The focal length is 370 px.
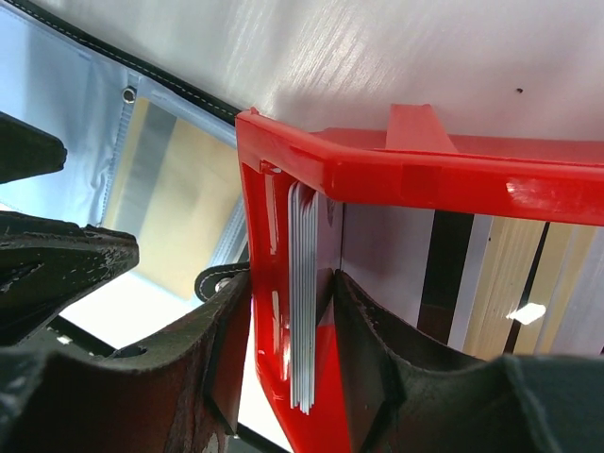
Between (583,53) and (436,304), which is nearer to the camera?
(583,53)

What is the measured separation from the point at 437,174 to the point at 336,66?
8.2 centimetres

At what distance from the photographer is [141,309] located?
0.698 feet

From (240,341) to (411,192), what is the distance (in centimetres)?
7.1

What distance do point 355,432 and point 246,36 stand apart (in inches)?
5.36

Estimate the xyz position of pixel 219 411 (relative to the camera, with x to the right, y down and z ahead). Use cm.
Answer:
(-1.9, 4.1, 8.3)

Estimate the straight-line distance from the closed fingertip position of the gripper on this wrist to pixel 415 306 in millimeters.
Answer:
60

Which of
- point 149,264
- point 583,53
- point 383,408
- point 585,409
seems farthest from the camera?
point 149,264

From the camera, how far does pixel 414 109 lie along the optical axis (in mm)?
131

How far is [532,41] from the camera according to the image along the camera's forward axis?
0.12 meters

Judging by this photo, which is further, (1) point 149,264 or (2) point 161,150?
(1) point 149,264

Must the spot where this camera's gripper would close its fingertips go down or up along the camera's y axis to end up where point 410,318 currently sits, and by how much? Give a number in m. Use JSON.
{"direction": "down", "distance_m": 0.021}

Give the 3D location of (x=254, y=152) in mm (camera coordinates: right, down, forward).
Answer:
(-14, -23, 112)

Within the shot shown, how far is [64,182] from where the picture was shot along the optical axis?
0.572 feet

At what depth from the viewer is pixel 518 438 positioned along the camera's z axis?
33mm

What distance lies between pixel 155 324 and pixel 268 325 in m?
0.10

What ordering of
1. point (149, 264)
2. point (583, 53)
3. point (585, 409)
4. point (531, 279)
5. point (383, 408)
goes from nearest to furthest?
point (585, 409), point (383, 408), point (583, 53), point (531, 279), point (149, 264)

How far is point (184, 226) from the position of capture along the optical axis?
168 millimetres

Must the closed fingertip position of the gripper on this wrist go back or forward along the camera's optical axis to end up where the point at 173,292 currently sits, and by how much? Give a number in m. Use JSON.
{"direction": "forward", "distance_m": 0.038}

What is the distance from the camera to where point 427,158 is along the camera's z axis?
73 millimetres

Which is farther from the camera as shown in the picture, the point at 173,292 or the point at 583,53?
the point at 173,292

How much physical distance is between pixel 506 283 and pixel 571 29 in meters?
0.10

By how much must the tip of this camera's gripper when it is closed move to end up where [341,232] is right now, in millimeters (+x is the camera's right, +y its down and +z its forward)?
(20, -19, 1)

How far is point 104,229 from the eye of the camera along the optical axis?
0.396 ft

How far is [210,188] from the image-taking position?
0.16 metres

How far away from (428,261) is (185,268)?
0.11m

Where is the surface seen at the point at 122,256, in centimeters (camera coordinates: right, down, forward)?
(-6.2, 0.9, 12.6)
